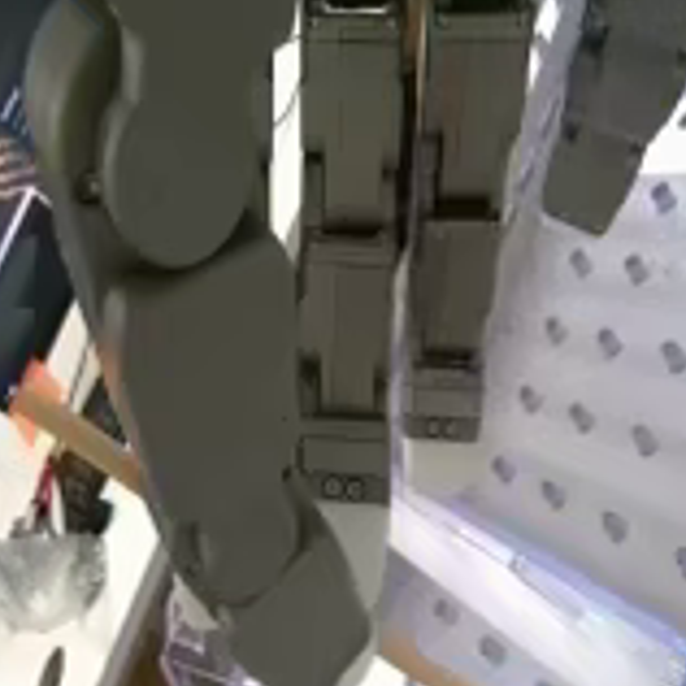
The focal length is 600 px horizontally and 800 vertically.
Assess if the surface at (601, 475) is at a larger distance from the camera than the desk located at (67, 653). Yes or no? no
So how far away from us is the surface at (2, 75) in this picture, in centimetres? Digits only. 79.2
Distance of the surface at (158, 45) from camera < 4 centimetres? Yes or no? no
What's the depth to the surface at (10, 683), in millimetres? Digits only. 696
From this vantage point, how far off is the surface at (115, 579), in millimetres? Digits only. 592
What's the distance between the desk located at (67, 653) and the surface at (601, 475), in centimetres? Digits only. 59.4
